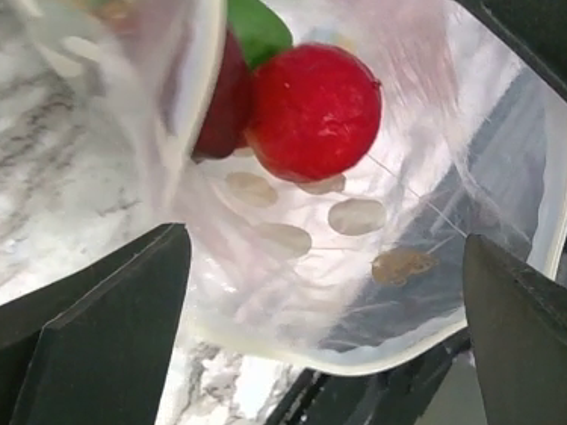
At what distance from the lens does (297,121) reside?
28.1 cm

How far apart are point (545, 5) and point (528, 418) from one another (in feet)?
0.406

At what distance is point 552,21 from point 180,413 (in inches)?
12.90

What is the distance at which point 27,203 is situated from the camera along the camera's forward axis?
32.7cm

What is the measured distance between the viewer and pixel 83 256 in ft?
1.142

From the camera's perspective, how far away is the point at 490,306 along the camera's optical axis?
11.9 centimetres

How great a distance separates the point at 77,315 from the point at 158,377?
0.044 m

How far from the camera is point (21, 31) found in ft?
1.043

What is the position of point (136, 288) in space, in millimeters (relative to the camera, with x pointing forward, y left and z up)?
(120, 28, -15)

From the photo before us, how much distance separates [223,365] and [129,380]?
1.000ft

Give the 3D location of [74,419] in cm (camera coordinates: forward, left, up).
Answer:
(9.6, 3.2, -3.2)

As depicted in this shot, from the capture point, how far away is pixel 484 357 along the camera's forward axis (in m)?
0.124

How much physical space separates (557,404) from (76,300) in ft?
0.249

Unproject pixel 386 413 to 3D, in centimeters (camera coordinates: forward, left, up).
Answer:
(52.6, -9.1, -17.7)

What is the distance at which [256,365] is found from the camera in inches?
17.05

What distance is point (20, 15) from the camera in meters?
0.308

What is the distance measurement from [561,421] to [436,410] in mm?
532

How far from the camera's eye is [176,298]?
146 millimetres
